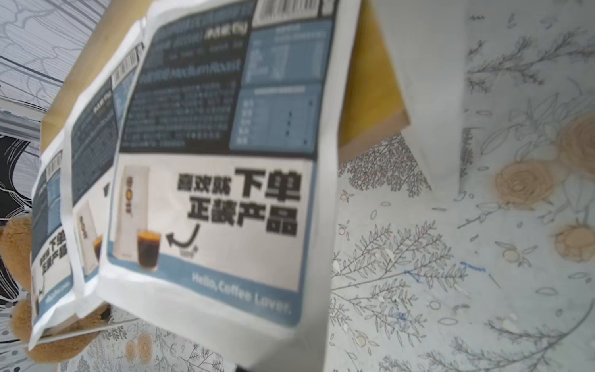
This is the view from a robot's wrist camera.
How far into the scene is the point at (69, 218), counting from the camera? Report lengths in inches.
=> ~5.7 in
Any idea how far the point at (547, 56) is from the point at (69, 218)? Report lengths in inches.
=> ~12.5 in
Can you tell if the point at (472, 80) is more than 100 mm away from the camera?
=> yep
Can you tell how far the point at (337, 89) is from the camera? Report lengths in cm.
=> ~7.4 cm
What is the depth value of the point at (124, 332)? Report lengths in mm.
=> ~388 mm
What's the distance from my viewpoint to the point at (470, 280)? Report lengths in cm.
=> ~19.7 cm
